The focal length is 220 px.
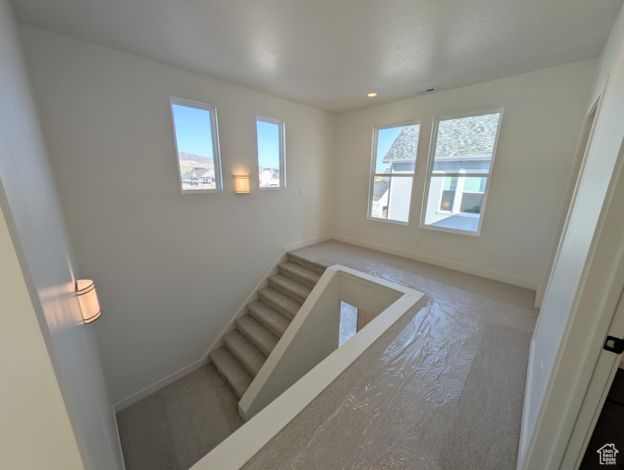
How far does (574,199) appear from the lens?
1690 millimetres

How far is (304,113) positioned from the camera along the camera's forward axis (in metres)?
3.90

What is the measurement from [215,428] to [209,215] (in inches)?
96.4

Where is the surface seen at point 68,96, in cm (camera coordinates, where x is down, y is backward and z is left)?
(-120, -194, 211)

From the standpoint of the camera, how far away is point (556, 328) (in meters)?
0.99

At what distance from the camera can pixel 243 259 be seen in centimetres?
348

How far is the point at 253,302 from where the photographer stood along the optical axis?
3680 mm

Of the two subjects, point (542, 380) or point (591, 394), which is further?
point (542, 380)

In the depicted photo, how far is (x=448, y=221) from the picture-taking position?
3.40m

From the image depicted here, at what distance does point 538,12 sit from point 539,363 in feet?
7.73

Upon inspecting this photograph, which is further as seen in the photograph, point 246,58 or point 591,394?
point 246,58

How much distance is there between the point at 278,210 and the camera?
3820mm

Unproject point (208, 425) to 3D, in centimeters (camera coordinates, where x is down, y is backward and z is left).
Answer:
(207, -243, 113)

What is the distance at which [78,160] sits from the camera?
2035mm

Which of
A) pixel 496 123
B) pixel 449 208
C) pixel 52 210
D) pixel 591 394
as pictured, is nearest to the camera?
pixel 591 394

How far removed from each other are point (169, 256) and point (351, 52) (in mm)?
2981

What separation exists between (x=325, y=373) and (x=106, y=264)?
2433 millimetres

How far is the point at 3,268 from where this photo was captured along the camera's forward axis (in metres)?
0.49

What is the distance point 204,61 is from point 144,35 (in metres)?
0.55

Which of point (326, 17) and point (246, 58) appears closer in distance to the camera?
point (326, 17)

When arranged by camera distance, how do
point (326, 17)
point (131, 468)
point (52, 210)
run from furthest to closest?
point (131, 468), point (326, 17), point (52, 210)

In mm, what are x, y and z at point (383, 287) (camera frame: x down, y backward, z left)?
(660, -2814, -900)

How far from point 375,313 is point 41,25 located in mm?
4110
